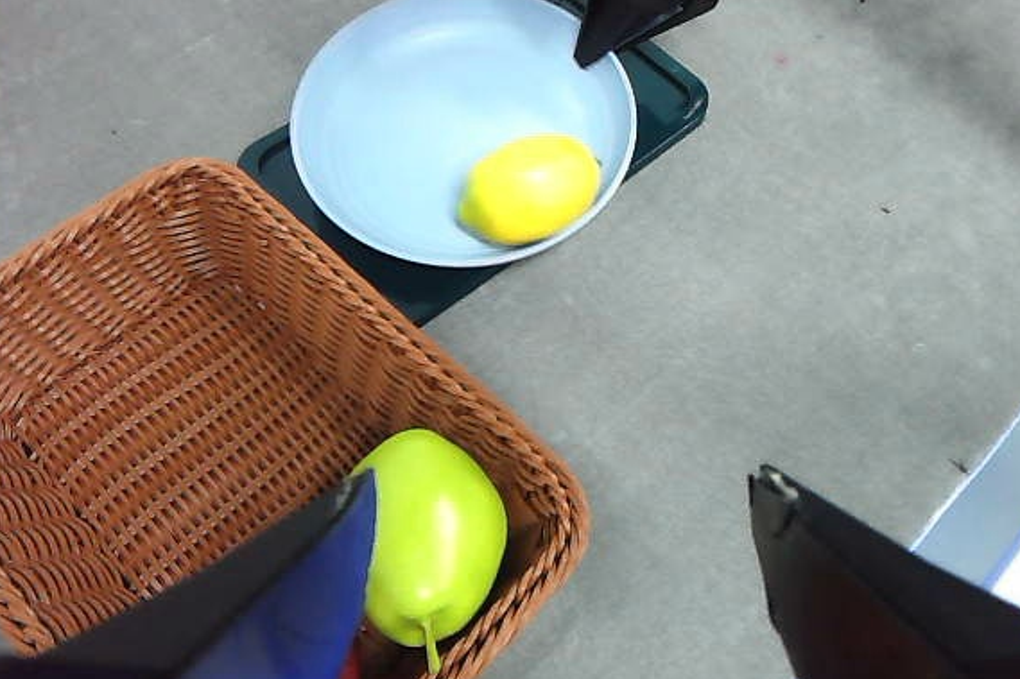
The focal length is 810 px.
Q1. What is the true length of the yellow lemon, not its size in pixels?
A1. 8.3 cm

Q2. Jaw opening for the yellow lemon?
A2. 5.4 cm

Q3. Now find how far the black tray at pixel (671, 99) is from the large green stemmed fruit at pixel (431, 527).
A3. 33.8 cm

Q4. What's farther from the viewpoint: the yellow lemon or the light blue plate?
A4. the light blue plate

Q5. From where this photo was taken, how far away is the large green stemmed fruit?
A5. 31.5 cm

